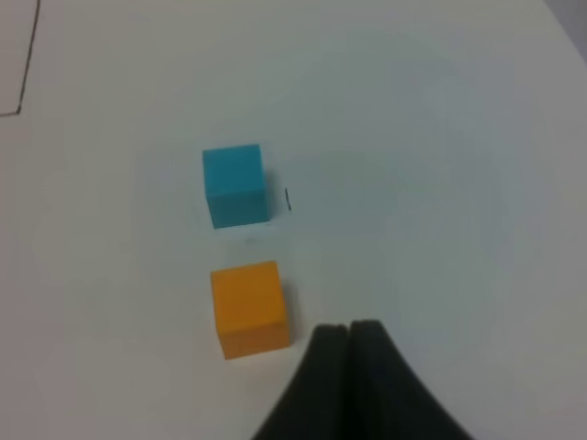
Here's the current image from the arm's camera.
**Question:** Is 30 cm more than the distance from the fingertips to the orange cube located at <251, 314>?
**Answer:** Yes.

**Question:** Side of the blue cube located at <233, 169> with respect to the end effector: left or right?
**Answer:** left

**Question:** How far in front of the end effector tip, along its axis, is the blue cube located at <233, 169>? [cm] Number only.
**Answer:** 29.0

